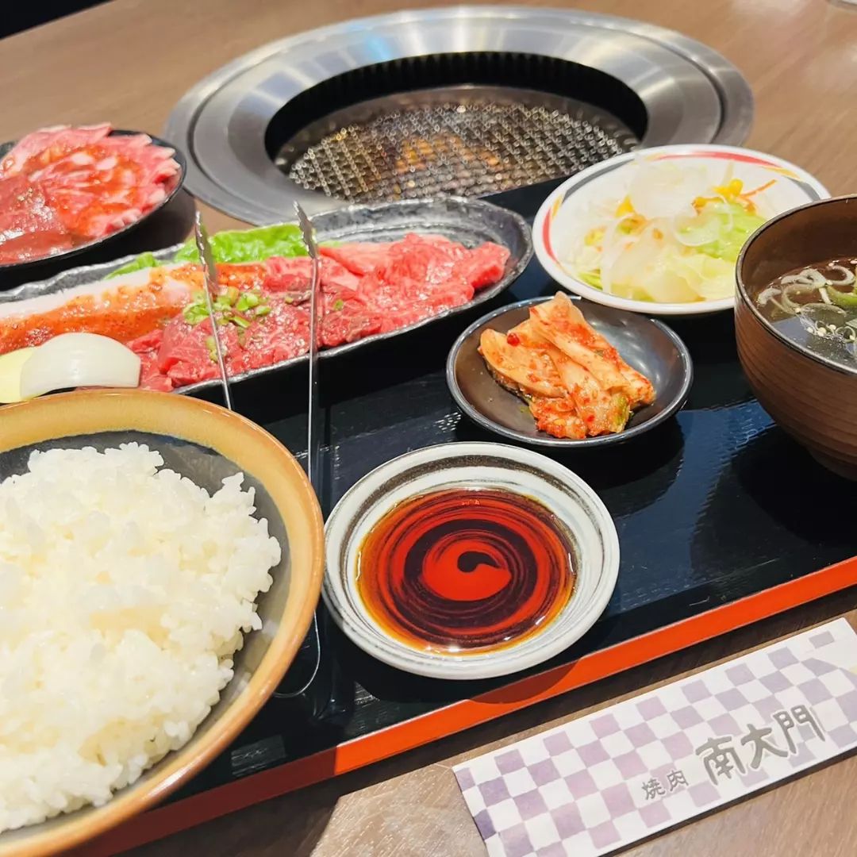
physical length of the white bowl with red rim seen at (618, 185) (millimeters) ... 134
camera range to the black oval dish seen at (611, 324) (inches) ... 20.9
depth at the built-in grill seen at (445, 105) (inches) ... 30.2
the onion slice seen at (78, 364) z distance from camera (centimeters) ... 50.6
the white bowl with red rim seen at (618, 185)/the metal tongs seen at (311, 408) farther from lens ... white bowl with red rim
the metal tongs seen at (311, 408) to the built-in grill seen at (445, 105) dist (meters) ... 0.337
